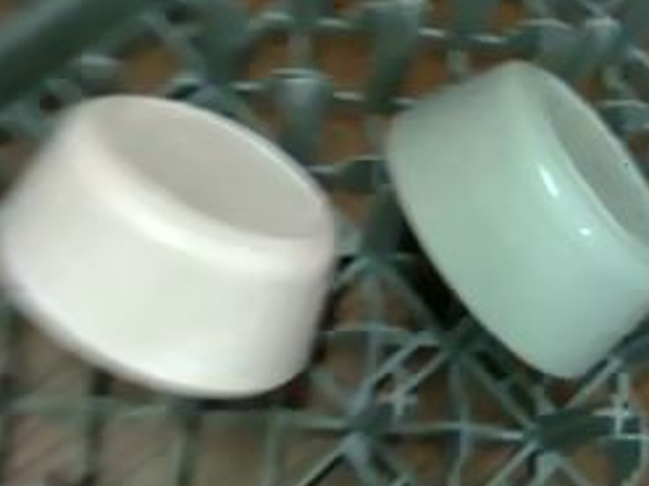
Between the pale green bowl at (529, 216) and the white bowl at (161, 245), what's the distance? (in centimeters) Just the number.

11.1

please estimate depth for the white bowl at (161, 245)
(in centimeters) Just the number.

24.9

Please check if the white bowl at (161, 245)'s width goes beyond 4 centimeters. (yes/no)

yes

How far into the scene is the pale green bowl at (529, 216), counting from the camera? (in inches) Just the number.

10.3

